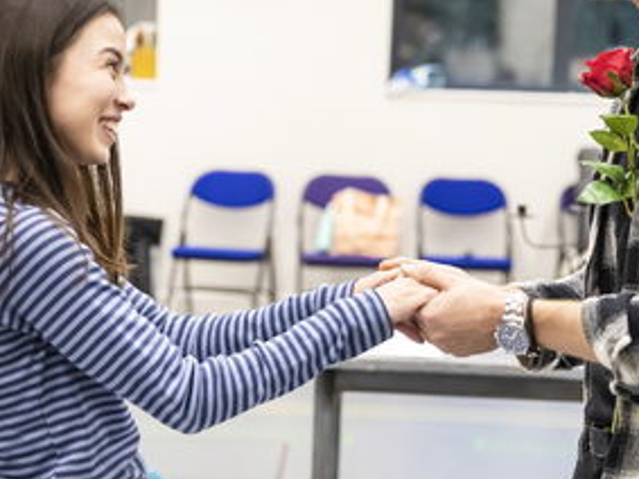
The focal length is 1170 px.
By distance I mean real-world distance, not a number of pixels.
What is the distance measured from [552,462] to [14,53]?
334cm

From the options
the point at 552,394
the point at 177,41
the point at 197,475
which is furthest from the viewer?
the point at 177,41

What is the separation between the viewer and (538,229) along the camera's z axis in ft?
22.1

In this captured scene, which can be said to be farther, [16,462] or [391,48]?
[391,48]

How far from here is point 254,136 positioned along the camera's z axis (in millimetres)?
6784

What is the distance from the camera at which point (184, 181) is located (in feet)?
22.4

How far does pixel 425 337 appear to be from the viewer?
1598mm

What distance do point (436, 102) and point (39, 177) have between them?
213 inches

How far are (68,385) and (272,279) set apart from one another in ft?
17.3

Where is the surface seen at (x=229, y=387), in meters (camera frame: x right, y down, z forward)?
(-0.11, 0.18, 1.41)

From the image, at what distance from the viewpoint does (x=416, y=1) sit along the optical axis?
23.7 ft

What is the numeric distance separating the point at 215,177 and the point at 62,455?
5.31 meters

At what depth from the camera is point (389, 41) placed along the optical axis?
21.9 feet

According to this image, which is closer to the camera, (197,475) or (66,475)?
(66,475)

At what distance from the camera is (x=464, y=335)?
60.4 inches

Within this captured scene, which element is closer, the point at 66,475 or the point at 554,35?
the point at 66,475

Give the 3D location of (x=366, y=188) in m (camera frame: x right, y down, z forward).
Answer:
(0.27, -0.29, 6.60)

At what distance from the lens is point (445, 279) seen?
1.59 meters

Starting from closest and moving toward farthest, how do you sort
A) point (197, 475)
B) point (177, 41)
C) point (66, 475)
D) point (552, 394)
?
point (66, 475), point (552, 394), point (197, 475), point (177, 41)

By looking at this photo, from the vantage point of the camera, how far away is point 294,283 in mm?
6870

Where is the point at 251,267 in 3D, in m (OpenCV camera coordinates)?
(-0.39, 0.16, 6.85)

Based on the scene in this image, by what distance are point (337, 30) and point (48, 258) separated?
18.0ft

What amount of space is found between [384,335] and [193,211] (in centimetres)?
544
